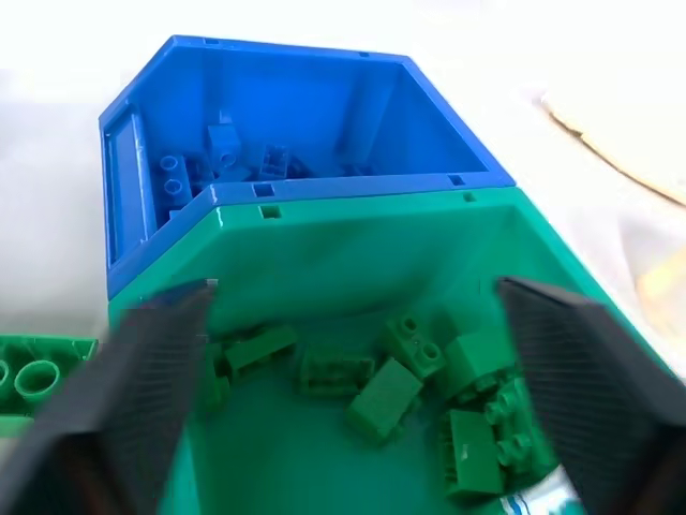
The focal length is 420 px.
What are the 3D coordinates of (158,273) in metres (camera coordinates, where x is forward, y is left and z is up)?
(0.141, 0.059, -0.006)

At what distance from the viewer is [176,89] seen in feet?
0.692

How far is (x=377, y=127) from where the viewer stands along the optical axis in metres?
0.275

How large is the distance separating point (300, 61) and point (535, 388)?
0.203 meters

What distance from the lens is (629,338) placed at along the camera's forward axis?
6.7 cm

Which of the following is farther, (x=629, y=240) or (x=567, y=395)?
(x=629, y=240)

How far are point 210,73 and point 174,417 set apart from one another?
186 millimetres

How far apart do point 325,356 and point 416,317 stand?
0.159 ft

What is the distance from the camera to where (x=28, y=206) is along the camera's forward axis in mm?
217

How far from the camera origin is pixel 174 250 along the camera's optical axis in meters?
0.139

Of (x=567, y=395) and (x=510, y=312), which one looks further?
(x=510, y=312)

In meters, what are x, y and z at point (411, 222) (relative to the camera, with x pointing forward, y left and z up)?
(0.168, -0.030, 0.013)

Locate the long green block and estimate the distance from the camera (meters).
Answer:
[27,378], 0.144 meters

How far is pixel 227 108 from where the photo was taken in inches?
9.03

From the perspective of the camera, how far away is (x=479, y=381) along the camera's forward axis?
185 millimetres

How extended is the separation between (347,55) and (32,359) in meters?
0.209

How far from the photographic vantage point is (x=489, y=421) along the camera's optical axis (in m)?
0.179

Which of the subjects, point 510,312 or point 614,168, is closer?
point 510,312
